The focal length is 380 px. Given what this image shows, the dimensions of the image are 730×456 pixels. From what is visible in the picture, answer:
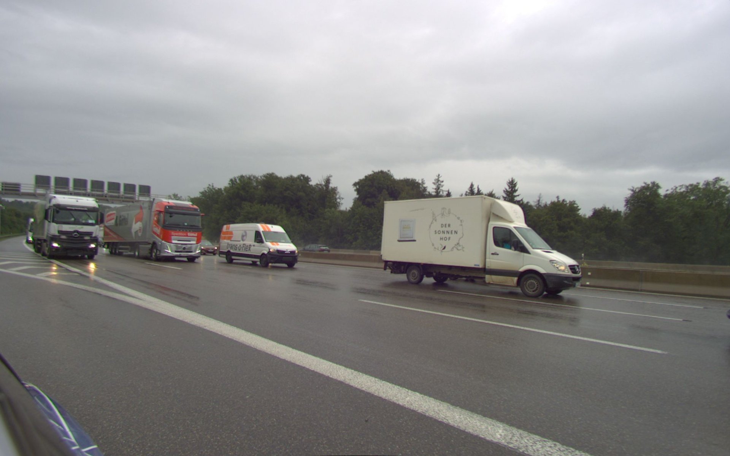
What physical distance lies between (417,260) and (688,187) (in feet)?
286

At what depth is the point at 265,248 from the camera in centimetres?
2164

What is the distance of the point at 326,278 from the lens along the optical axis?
1570cm

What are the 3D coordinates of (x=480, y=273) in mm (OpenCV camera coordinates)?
(4051, 1521, 12710)

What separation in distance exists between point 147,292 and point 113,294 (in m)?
0.75

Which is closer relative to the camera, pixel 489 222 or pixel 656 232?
pixel 489 222

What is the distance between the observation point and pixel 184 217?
84.0 ft

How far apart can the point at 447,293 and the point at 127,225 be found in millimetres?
25532

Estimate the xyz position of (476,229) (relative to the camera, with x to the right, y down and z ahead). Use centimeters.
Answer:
(385, 9, 1247)

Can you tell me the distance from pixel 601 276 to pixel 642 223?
79.3 metres

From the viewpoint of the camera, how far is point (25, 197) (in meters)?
46.2

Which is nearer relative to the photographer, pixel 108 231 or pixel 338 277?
pixel 338 277

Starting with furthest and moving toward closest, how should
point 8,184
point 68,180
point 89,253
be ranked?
point 68,180, point 8,184, point 89,253

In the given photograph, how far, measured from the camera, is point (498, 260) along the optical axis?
11.9 m

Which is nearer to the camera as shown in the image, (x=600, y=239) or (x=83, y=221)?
(x=83, y=221)

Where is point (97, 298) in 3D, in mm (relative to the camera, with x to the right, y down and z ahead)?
(-6116, 1640, 8869)

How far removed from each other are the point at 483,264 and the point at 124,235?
27811 mm

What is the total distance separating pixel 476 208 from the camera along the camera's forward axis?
12.5 metres

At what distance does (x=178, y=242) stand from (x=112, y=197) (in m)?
37.8

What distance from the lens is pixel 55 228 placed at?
22.7m

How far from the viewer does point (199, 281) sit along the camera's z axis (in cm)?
1304

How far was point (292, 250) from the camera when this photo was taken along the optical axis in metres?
22.5

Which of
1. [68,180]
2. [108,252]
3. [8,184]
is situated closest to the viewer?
[108,252]
